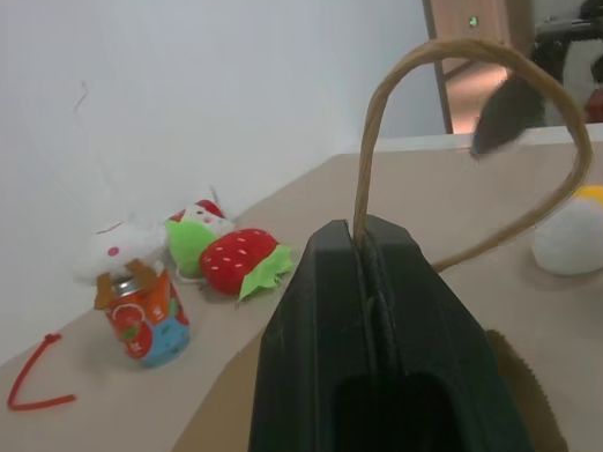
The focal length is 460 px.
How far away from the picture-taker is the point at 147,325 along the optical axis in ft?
1.284

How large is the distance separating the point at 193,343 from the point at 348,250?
37.9cm

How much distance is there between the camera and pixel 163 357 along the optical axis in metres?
0.402

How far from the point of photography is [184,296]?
51.4 cm

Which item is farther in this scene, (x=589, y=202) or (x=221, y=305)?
(x=221, y=305)

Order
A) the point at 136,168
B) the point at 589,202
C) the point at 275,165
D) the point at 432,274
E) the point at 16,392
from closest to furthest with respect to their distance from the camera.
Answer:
the point at 432,274, the point at 589,202, the point at 16,392, the point at 136,168, the point at 275,165

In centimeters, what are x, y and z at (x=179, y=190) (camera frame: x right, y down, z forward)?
(-17.0, -5.1, 64.1)

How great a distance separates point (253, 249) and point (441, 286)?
419 mm

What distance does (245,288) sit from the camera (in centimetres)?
45.7

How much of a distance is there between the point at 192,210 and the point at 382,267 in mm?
518

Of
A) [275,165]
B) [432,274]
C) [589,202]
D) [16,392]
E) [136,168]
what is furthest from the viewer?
[275,165]

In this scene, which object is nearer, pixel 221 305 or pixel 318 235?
pixel 318 235

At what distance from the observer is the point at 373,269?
73 mm

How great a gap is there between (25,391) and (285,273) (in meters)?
0.271

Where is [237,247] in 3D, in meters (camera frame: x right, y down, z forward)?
(-0.067, 0.023, 0.479)

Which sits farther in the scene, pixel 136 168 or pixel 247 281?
pixel 136 168

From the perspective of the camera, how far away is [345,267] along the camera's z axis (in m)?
0.073

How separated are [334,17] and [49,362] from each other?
73.1 centimetres

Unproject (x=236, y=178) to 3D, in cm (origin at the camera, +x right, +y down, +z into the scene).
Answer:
(-10.2, -7.5, 71.5)

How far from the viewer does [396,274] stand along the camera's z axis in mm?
71

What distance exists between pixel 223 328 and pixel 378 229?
376mm

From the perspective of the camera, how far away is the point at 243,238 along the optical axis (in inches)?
19.28

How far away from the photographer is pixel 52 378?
44.2 cm
